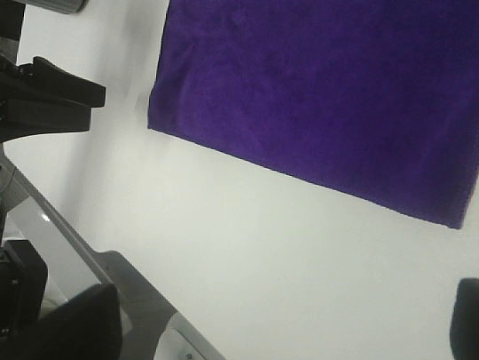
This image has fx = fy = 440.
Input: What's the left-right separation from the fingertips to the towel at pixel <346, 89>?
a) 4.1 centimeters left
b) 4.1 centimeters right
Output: b
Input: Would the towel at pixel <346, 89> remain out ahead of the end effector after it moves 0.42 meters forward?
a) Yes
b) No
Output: b
